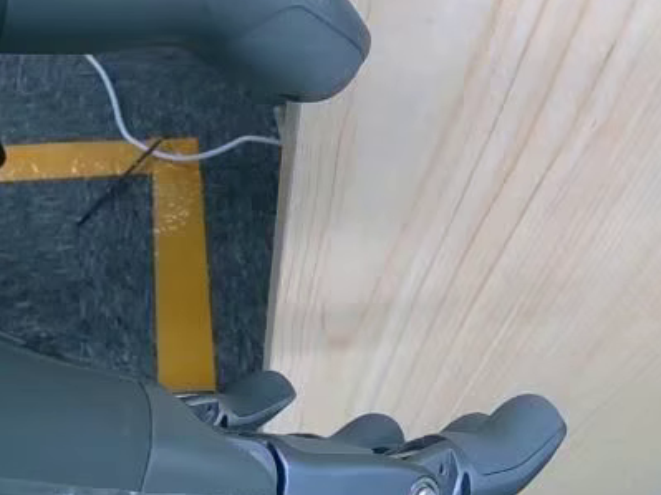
The spot at pixel <284, 346>: less than 60 centimeters from camera?
a. Yes
b. No
Answer:
a
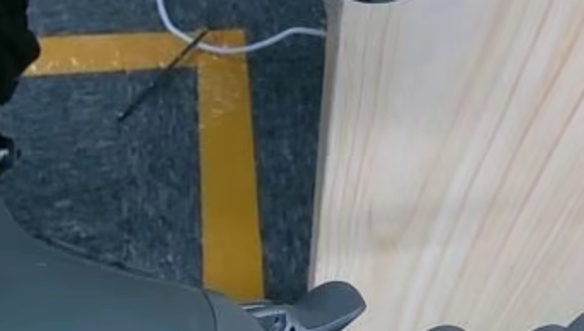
The spot at pixel <478, 134>: less than 10 centimeters from camera?
a. No
b. Yes
Answer:
a
